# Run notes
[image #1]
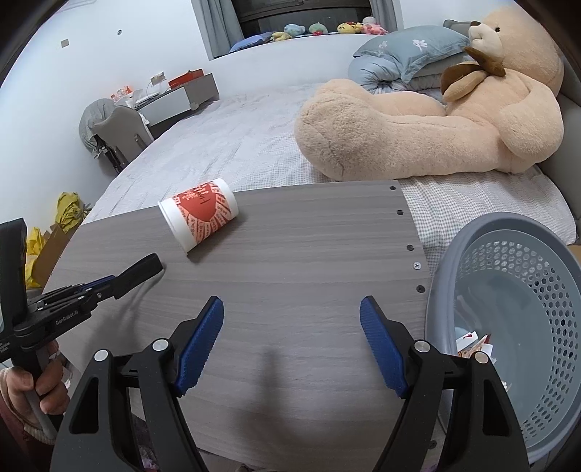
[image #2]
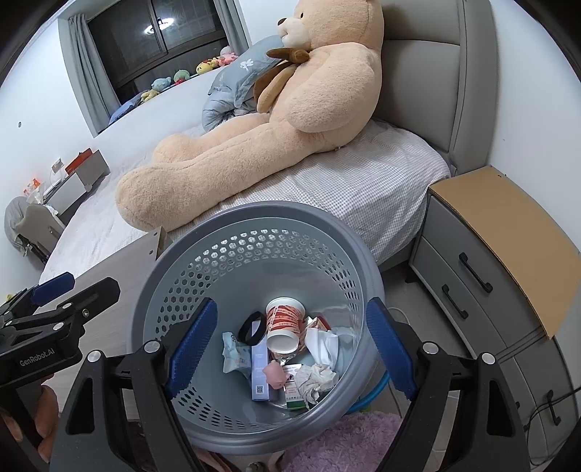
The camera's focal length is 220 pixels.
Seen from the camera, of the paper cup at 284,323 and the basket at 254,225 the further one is the paper cup.
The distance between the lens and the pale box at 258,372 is 33.4 centimeters.
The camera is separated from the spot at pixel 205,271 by 29.8 centimeters.
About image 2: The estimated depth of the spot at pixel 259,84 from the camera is 59.5 centimeters.
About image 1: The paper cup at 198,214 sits 21.3 centimeters from the camera.
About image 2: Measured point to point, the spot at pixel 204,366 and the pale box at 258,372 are 9.6 centimeters apart.
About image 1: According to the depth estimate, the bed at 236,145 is 68.6 centimeters from the camera.
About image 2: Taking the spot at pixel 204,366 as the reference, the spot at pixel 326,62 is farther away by 10.9 centimeters.
